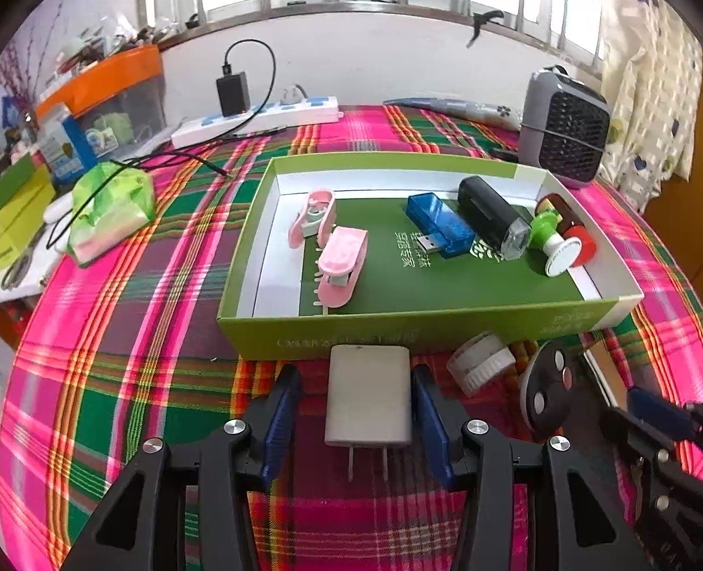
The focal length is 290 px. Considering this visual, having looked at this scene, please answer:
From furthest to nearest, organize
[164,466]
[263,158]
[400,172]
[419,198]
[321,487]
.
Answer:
[263,158], [400,172], [419,198], [321,487], [164,466]

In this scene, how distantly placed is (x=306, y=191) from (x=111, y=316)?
6.94 inches

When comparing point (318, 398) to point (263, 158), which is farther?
point (263, 158)

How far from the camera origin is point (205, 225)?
200 mm

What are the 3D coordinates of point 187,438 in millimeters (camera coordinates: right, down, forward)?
(-76, 69, 102)

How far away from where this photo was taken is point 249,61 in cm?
43.2

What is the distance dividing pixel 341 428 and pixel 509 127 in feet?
1.591

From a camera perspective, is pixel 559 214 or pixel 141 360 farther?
pixel 559 214

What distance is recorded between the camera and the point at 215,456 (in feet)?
0.201

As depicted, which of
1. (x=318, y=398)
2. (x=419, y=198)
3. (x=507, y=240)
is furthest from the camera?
(x=419, y=198)

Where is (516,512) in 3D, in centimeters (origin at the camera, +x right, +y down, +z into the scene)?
(7.1, 9.6, 7.8)

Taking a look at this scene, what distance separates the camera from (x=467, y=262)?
16.8 centimetres

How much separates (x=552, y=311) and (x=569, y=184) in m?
0.255

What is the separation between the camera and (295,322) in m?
0.103

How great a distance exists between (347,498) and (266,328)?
0.075 metres

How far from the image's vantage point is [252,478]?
0.202 ft

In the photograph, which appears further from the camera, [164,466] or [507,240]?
[507,240]

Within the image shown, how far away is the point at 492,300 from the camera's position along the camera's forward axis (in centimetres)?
15.0

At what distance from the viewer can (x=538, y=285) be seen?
15.7 cm

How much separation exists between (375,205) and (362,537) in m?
0.201

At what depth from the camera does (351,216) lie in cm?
19.7

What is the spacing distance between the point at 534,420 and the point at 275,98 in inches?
25.91

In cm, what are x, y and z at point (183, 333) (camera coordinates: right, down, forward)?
(-9.4, 2.6, 13.9)
